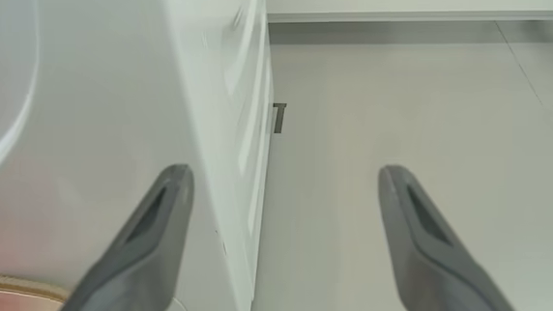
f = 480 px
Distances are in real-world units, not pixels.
[INFO] the point at (52, 15) / the point at (269, 195) distance: 44.5 centimetres
[INFO] viewer distance to the point at (218, 292): 41.0 centimetres
[INFO] sensor-to-point at (372, 109) distance: 79.3 centimetres
